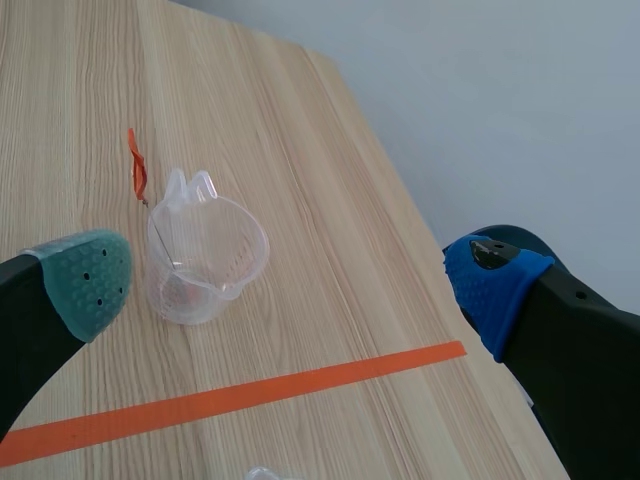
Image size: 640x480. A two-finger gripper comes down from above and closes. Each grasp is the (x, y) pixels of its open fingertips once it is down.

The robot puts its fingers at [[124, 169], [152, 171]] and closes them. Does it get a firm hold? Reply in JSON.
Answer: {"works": true}

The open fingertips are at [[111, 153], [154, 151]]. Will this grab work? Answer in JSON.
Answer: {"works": true}

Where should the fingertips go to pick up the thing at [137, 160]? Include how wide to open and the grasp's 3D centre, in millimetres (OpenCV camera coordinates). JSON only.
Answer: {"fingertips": [[121, 165], [154, 168]], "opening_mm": 33, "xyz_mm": [-204, -77, 422]}

